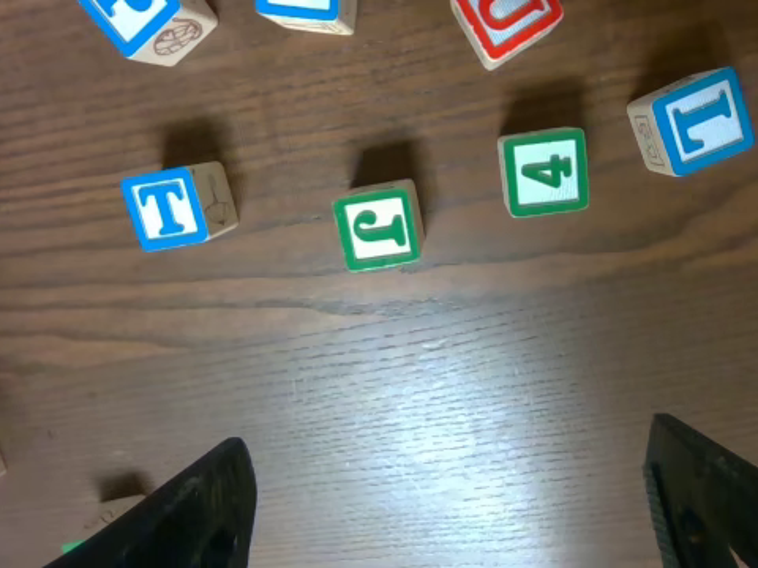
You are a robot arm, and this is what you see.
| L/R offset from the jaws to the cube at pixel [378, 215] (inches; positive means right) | -0.9 |
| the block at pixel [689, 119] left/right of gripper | right |
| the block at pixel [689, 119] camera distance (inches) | 7.2 |
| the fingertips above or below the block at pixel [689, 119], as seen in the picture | below |
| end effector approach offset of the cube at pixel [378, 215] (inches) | 4.7 |
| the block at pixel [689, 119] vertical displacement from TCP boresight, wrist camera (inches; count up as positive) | +1.9 |
